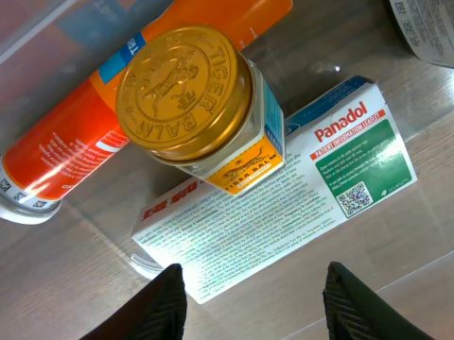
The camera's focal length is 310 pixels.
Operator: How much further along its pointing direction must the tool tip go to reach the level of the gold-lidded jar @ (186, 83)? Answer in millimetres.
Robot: Approximately 17 millimetres
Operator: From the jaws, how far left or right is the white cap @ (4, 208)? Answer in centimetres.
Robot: 9.9 centimetres left
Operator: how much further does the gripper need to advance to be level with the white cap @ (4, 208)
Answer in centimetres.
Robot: Approximately 3.0 centimetres
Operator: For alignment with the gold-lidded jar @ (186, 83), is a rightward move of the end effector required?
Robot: No
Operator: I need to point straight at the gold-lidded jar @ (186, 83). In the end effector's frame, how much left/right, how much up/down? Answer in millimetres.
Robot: 19 millimetres left, then 56 millimetres up
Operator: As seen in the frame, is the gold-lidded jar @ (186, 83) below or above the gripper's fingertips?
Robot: Above
